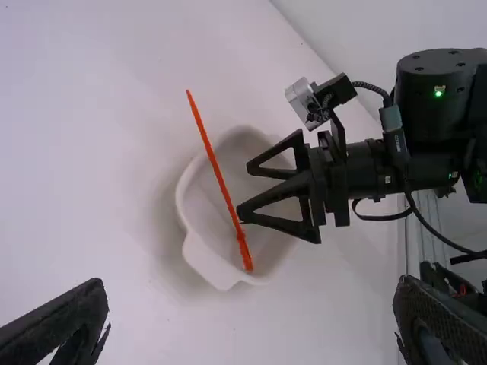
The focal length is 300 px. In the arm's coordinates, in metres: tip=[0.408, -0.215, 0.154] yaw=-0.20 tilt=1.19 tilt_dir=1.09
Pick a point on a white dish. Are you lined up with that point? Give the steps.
White dish: at (194, 235)
Spot straight below the gripper: (110, 357)
Gap right in the picture ≈ 0.036 m
Gap up in the picture ≈ 0.092 m
Picture right, in the arm's axes = (cos(yaw), sin(yaw)) = (cos(-0.20), sin(-0.20)) = (0.980, -0.199)
Picture up, in the arm's axes = (-sin(yaw), cos(yaw)) = (0.199, 0.980)
Move = gap right × picture right + gap up × picture up = 0.036 × (0.980, -0.199) + 0.092 × (0.199, 0.980) = (0.054, 0.083) m
Goal = tip + move = (0.408, -0.215) + (0.054, 0.083) = (0.462, -0.132) m
Length of the move = √(0.054² + 0.083²) = 0.099 m
Lined up (within 0.02 m)? 0.099 ≥ 0.02, so no
